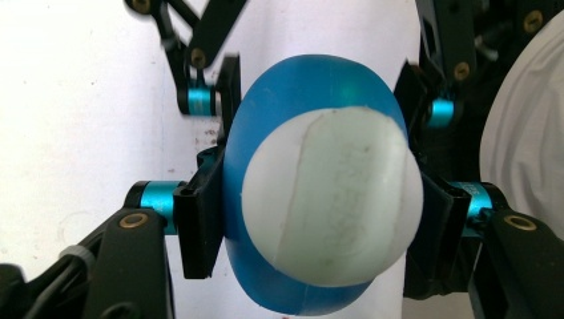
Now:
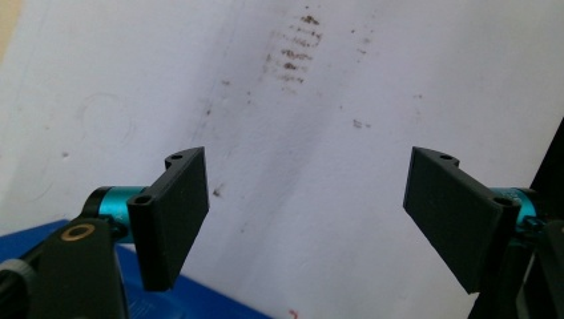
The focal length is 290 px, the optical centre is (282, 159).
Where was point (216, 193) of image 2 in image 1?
hidden
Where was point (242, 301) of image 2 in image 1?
out of view
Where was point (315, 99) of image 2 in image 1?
hidden
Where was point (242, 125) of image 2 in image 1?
hidden
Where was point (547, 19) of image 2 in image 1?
[380, 52]
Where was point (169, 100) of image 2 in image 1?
hidden
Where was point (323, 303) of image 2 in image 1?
hidden
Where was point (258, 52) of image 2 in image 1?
[187, 139]
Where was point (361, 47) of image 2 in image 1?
hidden
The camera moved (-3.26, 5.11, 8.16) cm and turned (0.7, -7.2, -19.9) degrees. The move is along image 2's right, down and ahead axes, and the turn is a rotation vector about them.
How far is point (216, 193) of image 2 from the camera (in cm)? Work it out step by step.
In image 1: hidden, so can't triangulate
Depth by eye ≈ 27.1 cm
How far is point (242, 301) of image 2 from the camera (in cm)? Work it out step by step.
In image 1: out of view, so can't triangulate
Depth by eye ≈ 27.3 cm
